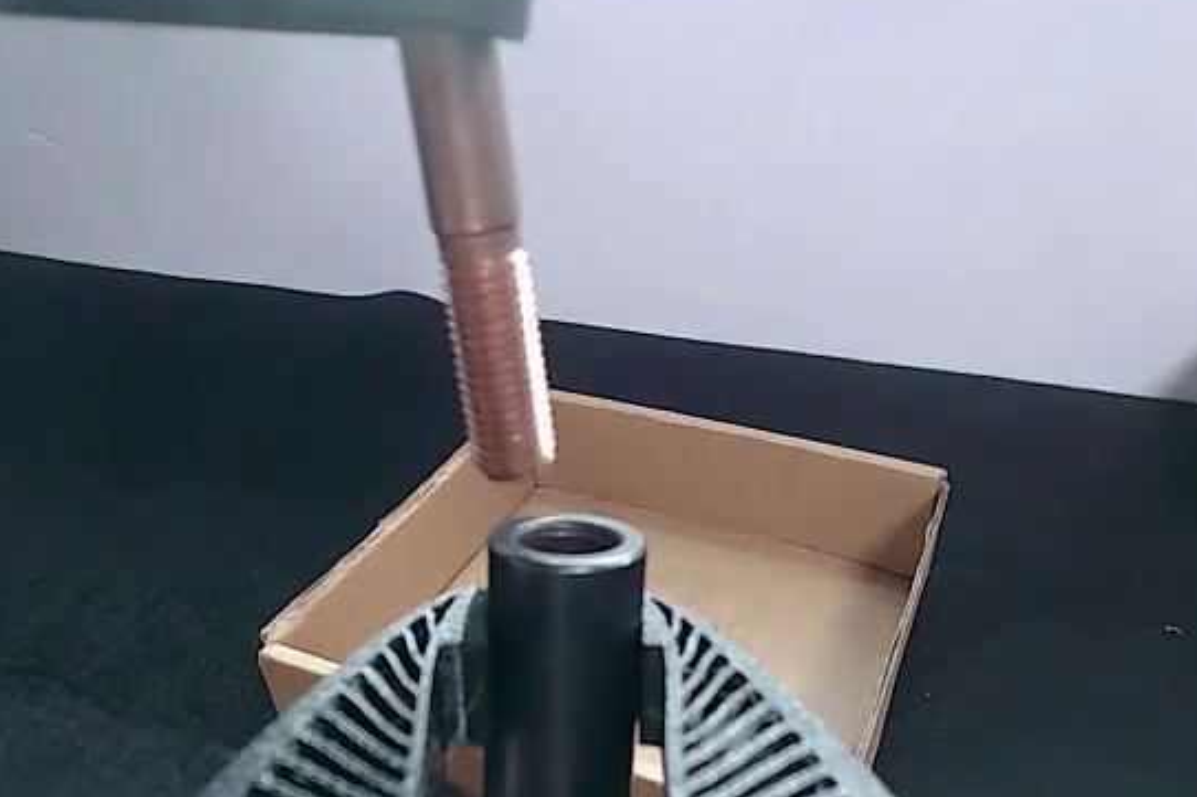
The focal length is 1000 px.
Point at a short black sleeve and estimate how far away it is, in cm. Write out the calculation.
Position in the image: (562, 685)
Edges: (487, 676), (644, 683)
Size in pixels = sqrt((644 - 487)^2 + (683 - 676)^2) = 157 px
True size: about 2.0 cm
Depth = focal length * true size / size in pixels = 1000 * 2.0 / 157 = 12.7 cm
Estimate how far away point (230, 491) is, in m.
0.450
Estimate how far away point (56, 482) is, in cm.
46.6
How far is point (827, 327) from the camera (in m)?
0.494
